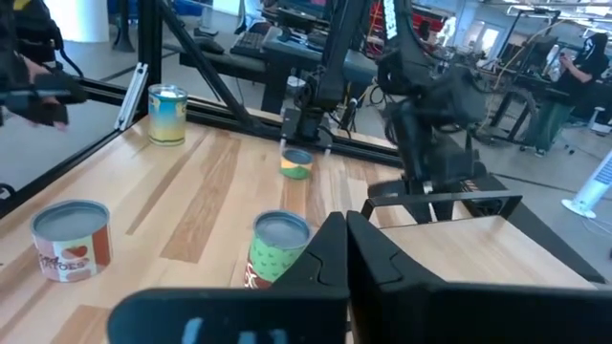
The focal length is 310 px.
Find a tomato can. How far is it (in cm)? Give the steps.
Pixel: (70, 238)
Opposite edges: (69, 200), (71, 281)
Size in pixels = sqrt((71 - 69)^2 + (281 - 200)^2) = 81 px
Real size: about 8.4 cm
Depth = focal length * real size / size in pixels = 310 * 8.4 / 81 = 32.1 cm
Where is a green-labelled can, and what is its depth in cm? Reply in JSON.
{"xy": [277, 246], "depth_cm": 31.4}
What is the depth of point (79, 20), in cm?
333.6
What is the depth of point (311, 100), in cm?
67.9
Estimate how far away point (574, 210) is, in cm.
293.3
